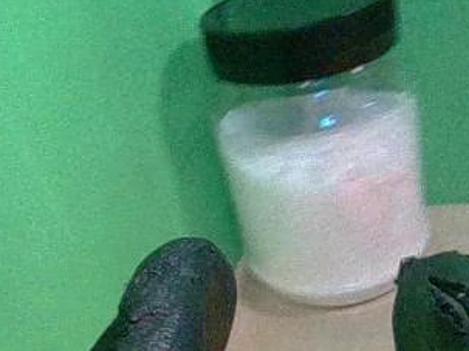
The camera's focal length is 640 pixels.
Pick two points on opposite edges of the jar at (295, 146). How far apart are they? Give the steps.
True size ≈ 11.1 cm
Opposite edges: (223, 161), (417, 121)
Size in pixels = sqrt((417 - 223)^2 + (161 - 121)^2) = 198 px
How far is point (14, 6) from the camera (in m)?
0.25
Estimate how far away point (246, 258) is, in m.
0.38
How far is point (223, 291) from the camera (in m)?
0.09
